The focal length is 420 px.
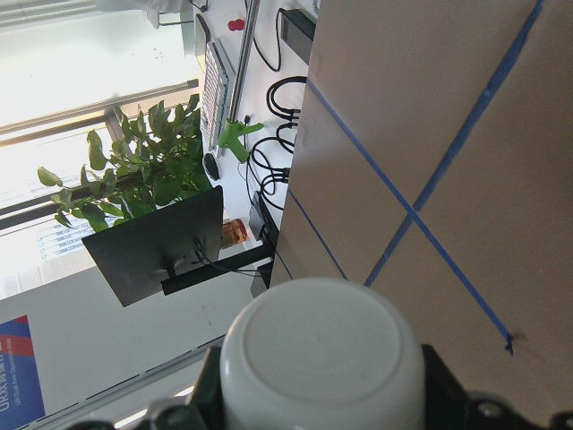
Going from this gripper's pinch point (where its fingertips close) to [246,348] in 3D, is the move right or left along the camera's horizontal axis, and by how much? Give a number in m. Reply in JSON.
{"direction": "left", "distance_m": 0.024}

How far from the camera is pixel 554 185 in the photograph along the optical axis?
0.304 meters

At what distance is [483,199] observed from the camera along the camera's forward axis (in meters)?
0.369

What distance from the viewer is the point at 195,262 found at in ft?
3.870

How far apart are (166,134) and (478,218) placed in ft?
9.071

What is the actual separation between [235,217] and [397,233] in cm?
105.9

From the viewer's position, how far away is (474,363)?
1.500ft

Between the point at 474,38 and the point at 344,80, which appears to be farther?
the point at 344,80

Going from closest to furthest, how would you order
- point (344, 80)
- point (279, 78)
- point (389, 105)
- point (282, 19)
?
point (389, 105)
point (344, 80)
point (282, 19)
point (279, 78)

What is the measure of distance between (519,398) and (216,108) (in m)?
0.973

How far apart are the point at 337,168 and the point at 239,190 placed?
0.800 metres

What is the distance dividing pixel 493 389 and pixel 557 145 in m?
0.281

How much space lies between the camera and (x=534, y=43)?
282 mm

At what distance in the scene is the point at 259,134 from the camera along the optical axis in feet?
3.315

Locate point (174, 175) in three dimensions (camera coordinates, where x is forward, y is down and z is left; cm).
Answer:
(295.1, -28.3, 80.9)

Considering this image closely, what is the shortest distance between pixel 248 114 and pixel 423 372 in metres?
0.964

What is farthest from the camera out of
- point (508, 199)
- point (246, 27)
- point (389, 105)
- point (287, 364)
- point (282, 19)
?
point (246, 27)

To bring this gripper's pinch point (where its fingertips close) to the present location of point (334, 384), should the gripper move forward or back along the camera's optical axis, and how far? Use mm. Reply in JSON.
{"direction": "back", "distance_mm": 46}

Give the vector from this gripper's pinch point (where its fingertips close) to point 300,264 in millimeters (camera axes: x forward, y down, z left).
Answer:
(692, 44, -13)

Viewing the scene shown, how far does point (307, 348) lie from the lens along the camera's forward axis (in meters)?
0.123

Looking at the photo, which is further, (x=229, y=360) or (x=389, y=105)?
(x=389, y=105)

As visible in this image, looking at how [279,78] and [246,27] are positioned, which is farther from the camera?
[279,78]

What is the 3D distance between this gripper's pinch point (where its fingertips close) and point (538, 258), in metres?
0.263

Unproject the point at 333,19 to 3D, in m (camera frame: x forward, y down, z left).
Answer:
(0.471, -0.221, -0.051)

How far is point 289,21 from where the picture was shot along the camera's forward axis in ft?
2.136

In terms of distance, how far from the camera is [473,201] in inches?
14.96

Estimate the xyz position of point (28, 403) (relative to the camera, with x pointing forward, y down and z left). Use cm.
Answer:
(211.2, 96.4, 133.0)
